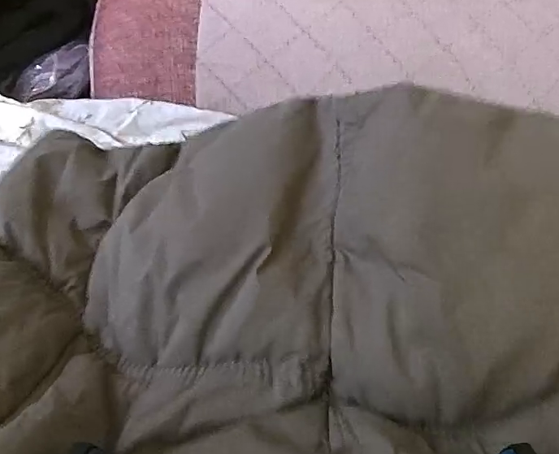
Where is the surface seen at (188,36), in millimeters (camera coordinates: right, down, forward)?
(-64, -137, 335)

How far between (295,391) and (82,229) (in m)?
0.081

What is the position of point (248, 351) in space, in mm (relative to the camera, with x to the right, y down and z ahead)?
(-7, 28, 112)

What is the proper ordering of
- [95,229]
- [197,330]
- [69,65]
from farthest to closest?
[69,65] → [95,229] → [197,330]

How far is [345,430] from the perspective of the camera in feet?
0.335

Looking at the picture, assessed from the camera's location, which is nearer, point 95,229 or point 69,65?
point 95,229

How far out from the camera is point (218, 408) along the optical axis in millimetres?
108

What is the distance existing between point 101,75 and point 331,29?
0.182m

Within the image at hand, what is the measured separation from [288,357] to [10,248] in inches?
3.72

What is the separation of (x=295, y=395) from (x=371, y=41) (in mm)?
278

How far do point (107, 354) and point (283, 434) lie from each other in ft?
0.172

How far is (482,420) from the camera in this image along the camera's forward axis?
0.098m

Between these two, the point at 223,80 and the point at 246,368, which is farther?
the point at 223,80

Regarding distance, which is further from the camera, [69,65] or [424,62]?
[69,65]

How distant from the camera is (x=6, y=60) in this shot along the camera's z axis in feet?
1.294

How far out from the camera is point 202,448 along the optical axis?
102 millimetres

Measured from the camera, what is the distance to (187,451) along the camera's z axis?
10.2 centimetres

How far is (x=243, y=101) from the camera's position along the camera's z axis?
1.113ft

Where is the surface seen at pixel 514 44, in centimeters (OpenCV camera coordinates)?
(16.6, -13.9, 31.9)

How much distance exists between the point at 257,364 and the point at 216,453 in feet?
0.074

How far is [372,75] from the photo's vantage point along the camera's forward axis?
0.324 metres

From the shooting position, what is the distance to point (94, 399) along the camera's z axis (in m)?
0.111

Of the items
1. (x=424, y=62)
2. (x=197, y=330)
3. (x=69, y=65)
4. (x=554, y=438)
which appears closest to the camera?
(x=554, y=438)
